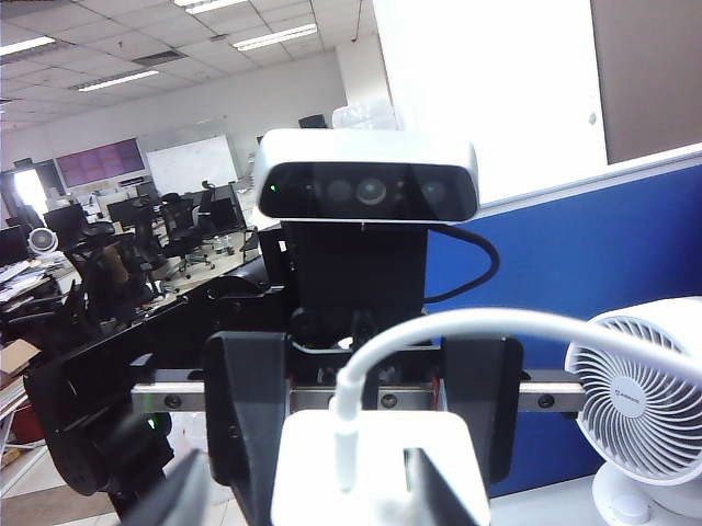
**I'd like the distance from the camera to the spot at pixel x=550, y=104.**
Depth: 62.5 in.

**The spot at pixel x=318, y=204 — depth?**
6.4 in or so.

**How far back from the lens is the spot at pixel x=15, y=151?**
242.4 in.

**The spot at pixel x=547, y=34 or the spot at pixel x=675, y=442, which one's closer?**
The spot at pixel x=675, y=442 is nearer the lens.

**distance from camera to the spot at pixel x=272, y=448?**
7.2 in, roughly.

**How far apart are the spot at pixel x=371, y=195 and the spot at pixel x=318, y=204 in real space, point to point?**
That's roughly 0.7 in.

